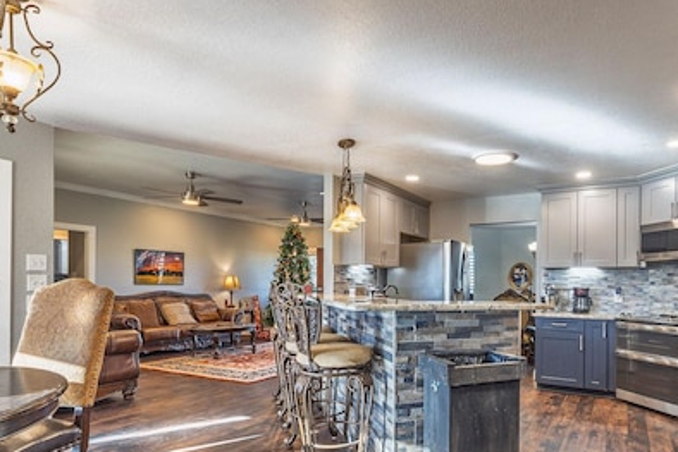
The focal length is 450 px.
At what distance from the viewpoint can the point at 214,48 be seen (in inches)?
104

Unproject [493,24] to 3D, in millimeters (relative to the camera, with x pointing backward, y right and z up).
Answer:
(-2182, 740, 934)

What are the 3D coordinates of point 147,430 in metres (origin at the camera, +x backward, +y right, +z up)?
(-3.58, -1.45, -1.60)

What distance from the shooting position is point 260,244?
10.5 meters

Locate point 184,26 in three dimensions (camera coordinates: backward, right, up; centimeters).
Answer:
(-244, -71, 93)

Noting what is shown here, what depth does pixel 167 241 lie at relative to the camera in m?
8.70

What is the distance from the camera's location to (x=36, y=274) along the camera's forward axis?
3845mm

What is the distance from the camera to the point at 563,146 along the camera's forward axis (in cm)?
382

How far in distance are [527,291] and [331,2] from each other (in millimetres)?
6969

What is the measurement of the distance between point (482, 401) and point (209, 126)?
117 inches

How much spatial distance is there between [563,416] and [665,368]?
983 mm

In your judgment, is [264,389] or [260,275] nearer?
[264,389]

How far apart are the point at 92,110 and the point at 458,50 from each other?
269 centimetres

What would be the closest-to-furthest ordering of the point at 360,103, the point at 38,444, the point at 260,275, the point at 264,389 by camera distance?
the point at 38,444, the point at 360,103, the point at 264,389, the point at 260,275

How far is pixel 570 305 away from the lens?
16.9 ft

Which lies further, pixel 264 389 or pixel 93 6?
pixel 264 389

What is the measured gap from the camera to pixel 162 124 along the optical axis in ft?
12.9

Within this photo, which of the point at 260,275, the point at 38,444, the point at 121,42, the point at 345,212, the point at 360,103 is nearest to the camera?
the point at 38,444

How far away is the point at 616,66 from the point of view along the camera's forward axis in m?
2.45

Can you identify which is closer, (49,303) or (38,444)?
(38,444)

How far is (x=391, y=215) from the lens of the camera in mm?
5645

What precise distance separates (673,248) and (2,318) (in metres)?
5.65

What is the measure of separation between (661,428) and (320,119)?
360cm
